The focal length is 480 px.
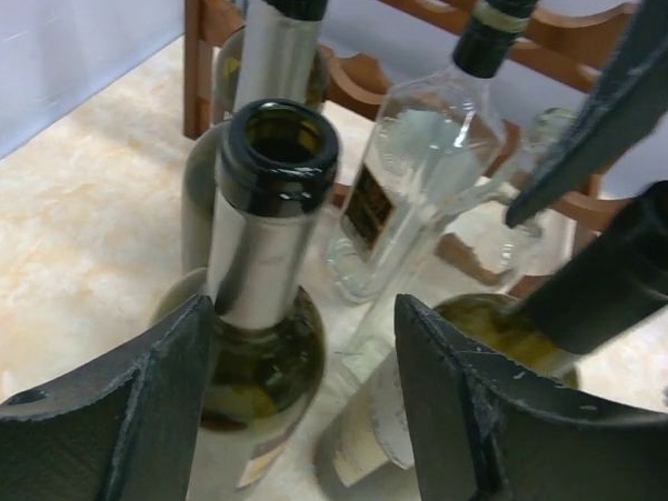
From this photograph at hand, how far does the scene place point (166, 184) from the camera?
0.463 meters

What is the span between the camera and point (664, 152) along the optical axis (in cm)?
63.7

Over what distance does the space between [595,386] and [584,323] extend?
35.4 centimetres

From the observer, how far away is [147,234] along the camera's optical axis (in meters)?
0.425

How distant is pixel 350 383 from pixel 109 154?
1.060ft

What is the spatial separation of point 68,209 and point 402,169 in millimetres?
305

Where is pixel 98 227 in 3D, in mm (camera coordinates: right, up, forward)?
(-212, 21, 416)

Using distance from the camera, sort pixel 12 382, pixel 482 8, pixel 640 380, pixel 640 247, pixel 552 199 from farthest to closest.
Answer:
pixel 640 380, pixel 12 382, pixel 482 8, pixel 552 199, pixel 640 247

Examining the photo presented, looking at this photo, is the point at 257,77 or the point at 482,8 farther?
the point at 482,8

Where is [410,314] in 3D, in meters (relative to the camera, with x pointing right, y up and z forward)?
(0.020, -0.017, 0.131)

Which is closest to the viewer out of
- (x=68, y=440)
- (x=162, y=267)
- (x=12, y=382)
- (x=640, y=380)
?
(x=68, y=440)

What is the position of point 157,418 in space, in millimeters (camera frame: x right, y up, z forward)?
(-35, -33, 91)

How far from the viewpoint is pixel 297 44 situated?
17.4cm

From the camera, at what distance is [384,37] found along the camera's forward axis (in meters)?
0.642

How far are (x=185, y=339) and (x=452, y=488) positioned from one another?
67 millimetres

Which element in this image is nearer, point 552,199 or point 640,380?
point 552,199

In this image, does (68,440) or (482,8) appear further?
(482,8)

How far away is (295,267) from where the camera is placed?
12.5cm

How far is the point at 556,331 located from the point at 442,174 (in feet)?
0.546

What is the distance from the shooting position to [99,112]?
0.497 m

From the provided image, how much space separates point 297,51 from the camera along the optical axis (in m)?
0.177

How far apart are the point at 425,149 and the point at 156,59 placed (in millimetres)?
426

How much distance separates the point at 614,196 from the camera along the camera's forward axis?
65.7 centimetres
